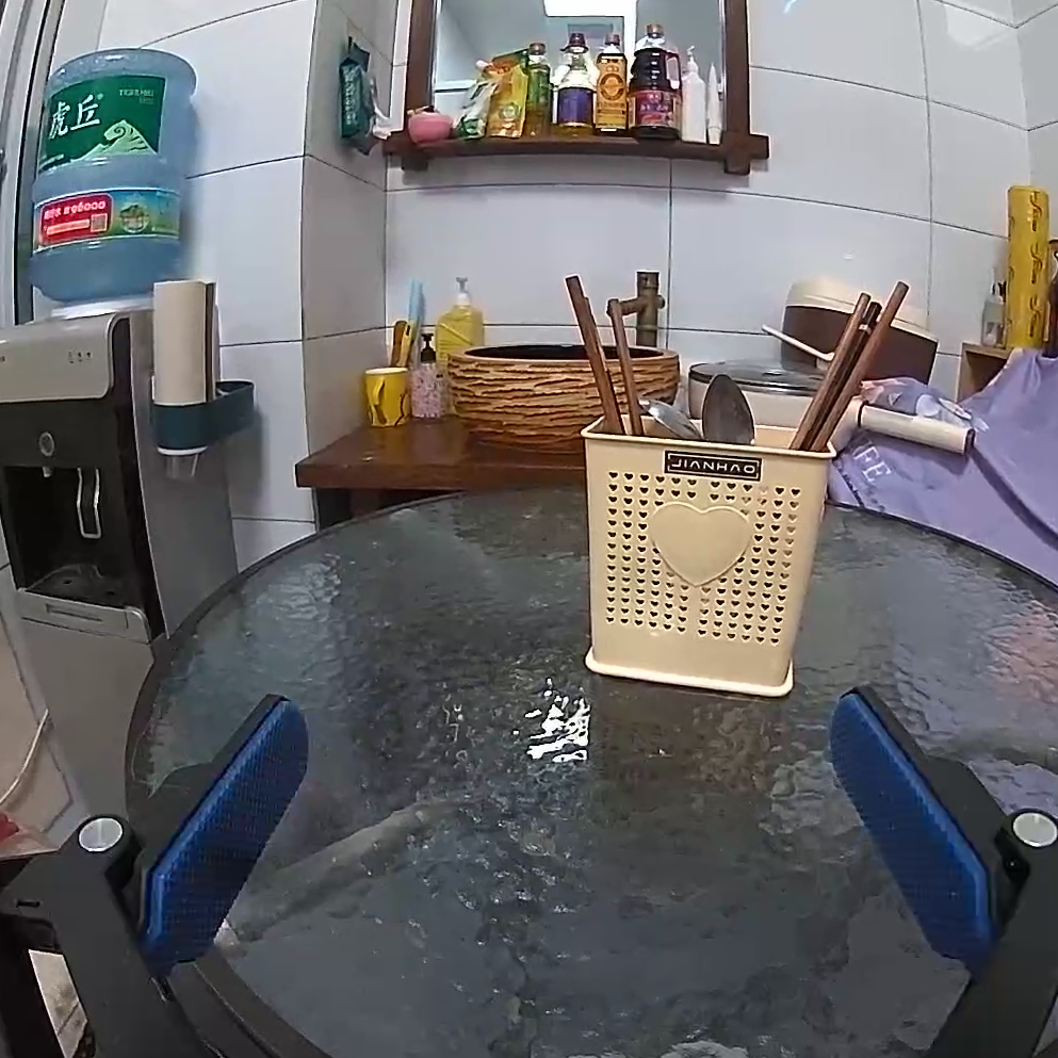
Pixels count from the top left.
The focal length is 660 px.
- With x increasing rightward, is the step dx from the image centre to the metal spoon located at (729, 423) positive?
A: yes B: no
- A
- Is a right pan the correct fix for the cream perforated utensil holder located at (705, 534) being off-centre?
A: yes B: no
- A
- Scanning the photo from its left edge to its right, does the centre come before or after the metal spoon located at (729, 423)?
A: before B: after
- A
